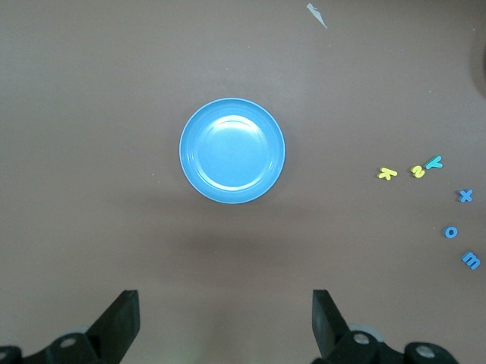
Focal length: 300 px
Distance of the blue plate located at <231, 147> from the gripper fingertips?

approx. 42.3 centimetres

